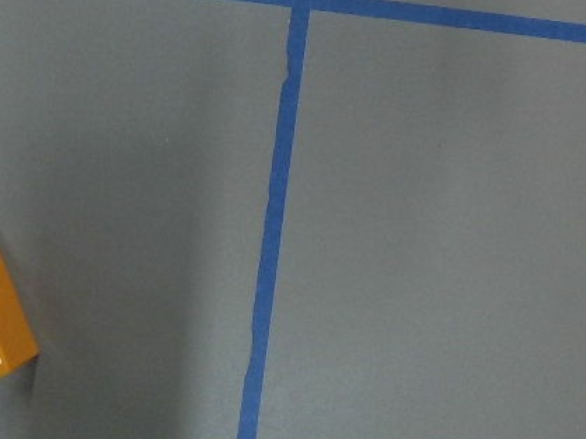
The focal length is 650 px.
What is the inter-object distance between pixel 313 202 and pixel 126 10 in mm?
146

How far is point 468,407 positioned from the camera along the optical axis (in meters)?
0.367

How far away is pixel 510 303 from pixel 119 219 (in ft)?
0.724

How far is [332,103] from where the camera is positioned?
0.352 meters

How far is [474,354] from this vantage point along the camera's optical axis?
36.4cm

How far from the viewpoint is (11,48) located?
1.137 feet

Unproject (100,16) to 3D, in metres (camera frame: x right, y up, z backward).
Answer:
(-0.105, 0.111, -0.346)

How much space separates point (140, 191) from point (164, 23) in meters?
0.093

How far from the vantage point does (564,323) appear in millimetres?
364

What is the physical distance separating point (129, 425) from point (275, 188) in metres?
0.153

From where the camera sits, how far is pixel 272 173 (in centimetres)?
35.5

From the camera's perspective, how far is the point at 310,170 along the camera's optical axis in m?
0.355

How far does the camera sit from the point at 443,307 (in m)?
0.362

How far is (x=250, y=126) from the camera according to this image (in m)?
0.352

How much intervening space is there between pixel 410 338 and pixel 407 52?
0.158 m

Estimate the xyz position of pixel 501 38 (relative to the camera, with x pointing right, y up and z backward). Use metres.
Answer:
(0.115, 0.100, -0.350)

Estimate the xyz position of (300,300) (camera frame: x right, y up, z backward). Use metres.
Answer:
(0.004, -0.045, -0.361)

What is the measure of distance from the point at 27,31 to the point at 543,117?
11.30 inches
